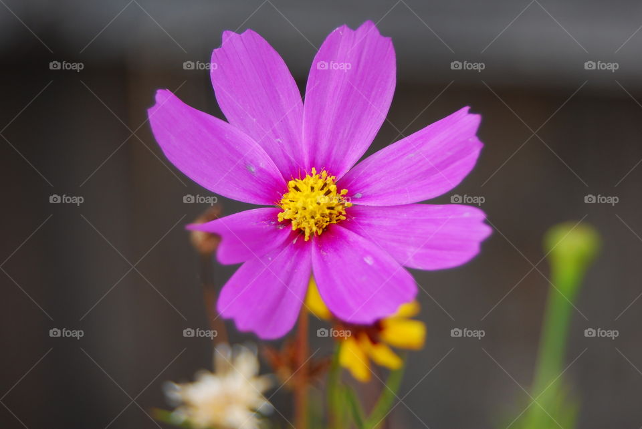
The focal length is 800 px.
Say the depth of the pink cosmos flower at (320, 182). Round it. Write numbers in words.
sixteen centimetres
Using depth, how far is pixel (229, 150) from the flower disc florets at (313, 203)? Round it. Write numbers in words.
two centimetres
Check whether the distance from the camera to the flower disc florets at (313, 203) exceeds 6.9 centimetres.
yep
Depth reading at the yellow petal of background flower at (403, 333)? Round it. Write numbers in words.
twenty-one centimetres
